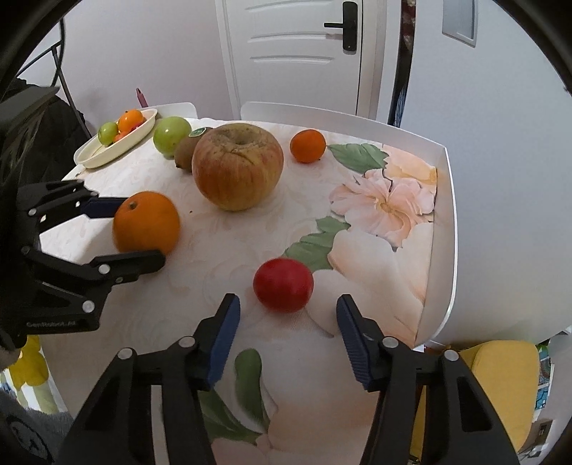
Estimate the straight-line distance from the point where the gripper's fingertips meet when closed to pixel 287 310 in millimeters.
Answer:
19

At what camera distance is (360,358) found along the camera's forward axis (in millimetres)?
73

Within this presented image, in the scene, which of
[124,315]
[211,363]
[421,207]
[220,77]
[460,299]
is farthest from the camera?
[220,77]

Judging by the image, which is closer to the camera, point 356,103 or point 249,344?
point 249,344

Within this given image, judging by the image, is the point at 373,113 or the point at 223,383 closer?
the point at 223,383

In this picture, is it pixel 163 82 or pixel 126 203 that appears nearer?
pixel 126 203

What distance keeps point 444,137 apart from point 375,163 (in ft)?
0.454

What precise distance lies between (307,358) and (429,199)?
0.565 feet

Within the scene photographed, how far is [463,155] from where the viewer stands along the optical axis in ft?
0.706

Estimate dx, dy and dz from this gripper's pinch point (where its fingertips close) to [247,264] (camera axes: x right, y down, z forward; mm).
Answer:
(-27, -23, 16)

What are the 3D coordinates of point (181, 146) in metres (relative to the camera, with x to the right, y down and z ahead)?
(-0.114, -0.105, 0.200)

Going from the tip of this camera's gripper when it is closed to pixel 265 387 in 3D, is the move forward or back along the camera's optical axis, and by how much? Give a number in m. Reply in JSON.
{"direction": "back", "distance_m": 0.031}

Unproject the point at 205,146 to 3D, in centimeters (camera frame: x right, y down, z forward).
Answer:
(-5.5, -6.6, 13.2)

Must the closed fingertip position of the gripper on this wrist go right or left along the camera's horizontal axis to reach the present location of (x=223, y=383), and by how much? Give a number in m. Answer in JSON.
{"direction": "left", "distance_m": 0.035}

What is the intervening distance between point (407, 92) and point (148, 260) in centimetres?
33.3

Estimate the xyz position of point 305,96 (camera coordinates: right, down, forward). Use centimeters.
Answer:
(10.3, -79.1, 98.0)

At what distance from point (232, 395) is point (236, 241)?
0.341 feet

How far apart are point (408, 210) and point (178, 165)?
231mm

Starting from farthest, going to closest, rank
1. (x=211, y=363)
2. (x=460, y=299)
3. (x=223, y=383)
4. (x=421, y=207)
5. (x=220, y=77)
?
(x=220, y=77) > (x=460, y=299) > (x=421, y=207) > (x=223, y=383) > (x=211, y=363)

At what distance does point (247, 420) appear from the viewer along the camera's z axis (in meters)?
0.086

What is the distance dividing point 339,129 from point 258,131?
0.124m

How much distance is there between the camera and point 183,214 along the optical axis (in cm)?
17.8

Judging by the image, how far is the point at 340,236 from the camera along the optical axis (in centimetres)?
15.4

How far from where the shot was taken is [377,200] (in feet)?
0.572

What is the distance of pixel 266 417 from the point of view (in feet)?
0.286

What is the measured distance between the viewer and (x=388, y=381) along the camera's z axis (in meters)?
0.055

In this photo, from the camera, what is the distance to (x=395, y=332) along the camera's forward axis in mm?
106
